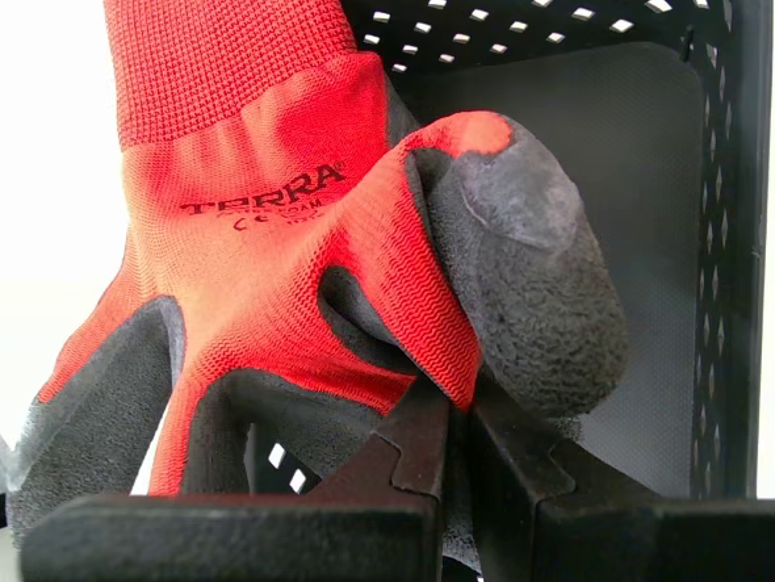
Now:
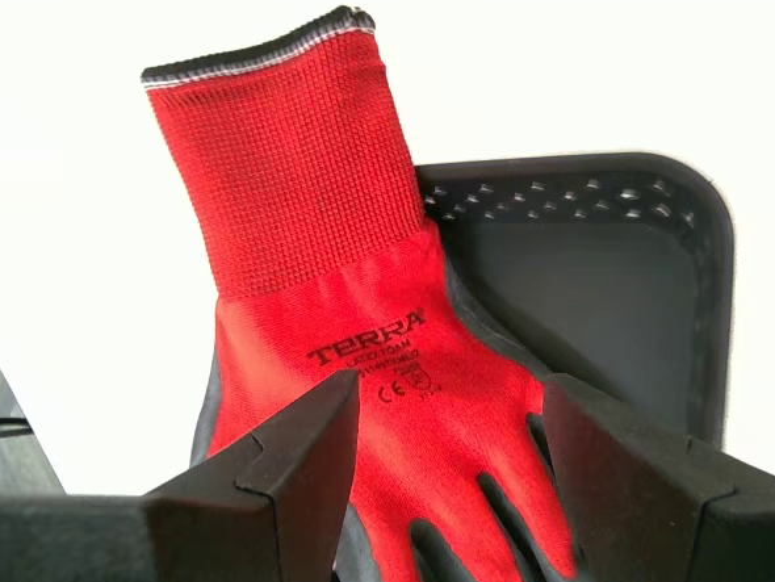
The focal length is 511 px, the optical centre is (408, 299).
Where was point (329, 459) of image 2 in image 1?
on the gripper
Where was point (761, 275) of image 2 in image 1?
out of view
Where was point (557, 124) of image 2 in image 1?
out of view
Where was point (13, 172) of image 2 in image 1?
out of view
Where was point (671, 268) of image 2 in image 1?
[669, 77]
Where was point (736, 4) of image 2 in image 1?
out of view
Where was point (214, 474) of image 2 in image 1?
on the gripper
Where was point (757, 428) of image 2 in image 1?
out of view
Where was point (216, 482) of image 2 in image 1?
on the gripper
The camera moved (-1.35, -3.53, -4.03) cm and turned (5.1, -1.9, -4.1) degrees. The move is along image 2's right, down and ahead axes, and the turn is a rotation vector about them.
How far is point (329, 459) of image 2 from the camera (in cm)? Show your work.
Match in image 1: it moves with the camera, so can't triangulate
Estimated depth: about 7.9 cm
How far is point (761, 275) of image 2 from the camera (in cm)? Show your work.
Match in image 1: out of view, so can't triangulate
Estimated depth: about 18.9 cm
